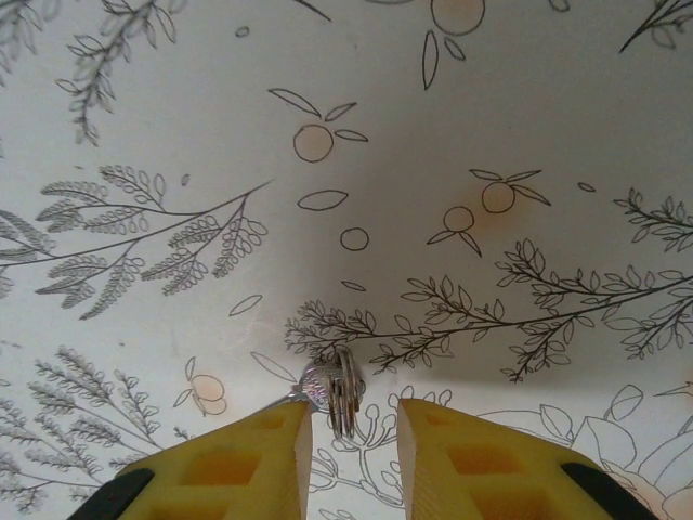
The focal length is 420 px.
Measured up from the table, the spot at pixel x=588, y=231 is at 0.00 m.
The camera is 0.09 m above the table.
